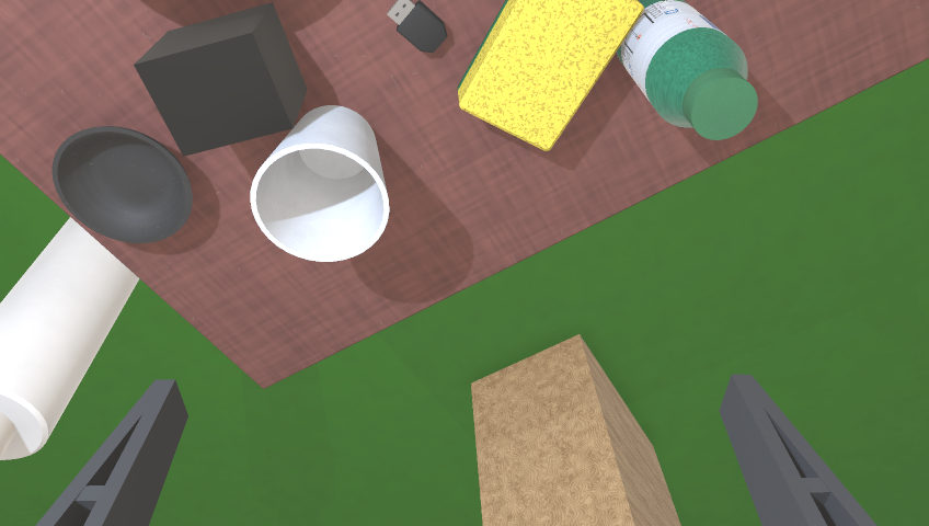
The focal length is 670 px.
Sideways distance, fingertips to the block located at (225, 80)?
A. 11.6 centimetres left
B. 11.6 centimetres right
A
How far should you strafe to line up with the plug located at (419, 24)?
1.9 centimetres left
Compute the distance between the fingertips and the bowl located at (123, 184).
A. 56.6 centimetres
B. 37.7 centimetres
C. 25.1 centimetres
B
